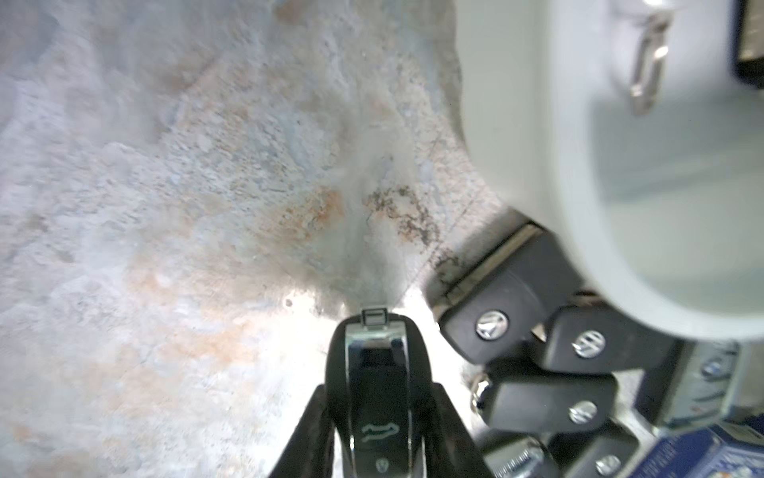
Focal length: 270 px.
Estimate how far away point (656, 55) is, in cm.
9.0
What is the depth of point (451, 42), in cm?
8.9
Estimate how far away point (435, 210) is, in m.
0.107
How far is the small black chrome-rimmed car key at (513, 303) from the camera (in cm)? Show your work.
Actual span: about 3.1 cm
Endpoints: (479, 265), (533, 326)
Span in the image = sqrt((533 - 479)^2 + (326 - 265)^2) = 81 px
Depth = focal length * actual span / span in the image = 270 * 3.1 / 81 = 10.3 cm
